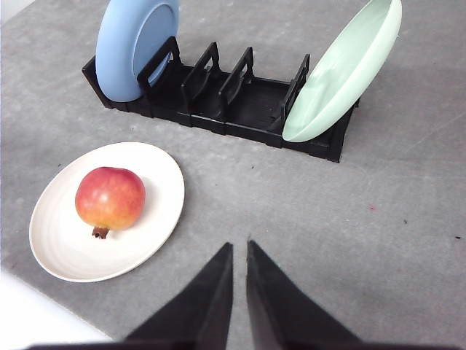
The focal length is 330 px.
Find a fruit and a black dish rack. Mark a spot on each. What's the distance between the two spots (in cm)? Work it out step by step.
Fruit: at (111, 195), depth ≈ 37.2 cm
Black dish rack: at (238, 103), depth ≈ 51.4 cm
Offset in the image plane ≈ 19.6 cm
Depth offset = 51.4 - 37.2 = 14.2 cm
Distance = sqrt(offset in the image plane^2 + depth offset^2) = sqrt(19.6^2 + 14.2^2) = 24.2 cm
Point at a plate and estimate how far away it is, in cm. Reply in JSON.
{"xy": [65, 248], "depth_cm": 40.8}
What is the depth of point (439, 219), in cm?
37.1
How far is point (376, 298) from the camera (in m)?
0.334
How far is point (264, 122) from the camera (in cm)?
48.6
